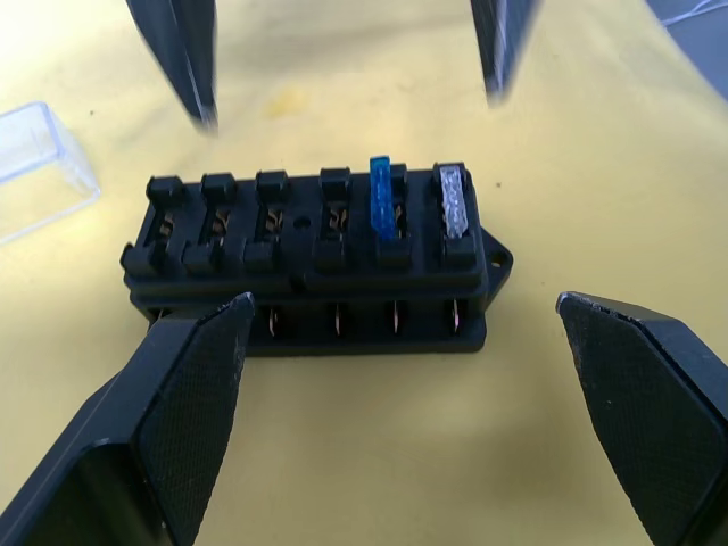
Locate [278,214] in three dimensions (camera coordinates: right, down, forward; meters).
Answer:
(-0.022, -0.016, 0.115)

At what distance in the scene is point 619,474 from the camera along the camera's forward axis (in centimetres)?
7.8

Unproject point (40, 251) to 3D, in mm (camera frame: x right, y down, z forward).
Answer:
(-106, -8, 145)

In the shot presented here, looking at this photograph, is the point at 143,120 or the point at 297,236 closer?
the point at 297,236

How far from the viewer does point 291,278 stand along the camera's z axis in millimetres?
102

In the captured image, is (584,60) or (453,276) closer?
(453,276)

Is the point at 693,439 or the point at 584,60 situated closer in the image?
the point at 693,439

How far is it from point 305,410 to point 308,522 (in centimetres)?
2.4

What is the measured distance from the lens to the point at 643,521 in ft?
0.234

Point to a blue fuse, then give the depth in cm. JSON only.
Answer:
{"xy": [383, 199], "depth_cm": 10.4}

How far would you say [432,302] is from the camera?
107 mm

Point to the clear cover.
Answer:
[40, 165]

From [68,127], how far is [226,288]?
13.2cm

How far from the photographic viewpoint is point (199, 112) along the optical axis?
0.092m

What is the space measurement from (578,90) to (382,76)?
0.075m

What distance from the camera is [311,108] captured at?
0.173m

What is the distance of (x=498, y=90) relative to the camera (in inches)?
3.41

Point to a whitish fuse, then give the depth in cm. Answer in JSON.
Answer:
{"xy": [452, 204], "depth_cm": 10.4}

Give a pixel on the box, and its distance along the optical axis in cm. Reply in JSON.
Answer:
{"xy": [313, 256], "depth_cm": 10.0}

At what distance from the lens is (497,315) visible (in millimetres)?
118
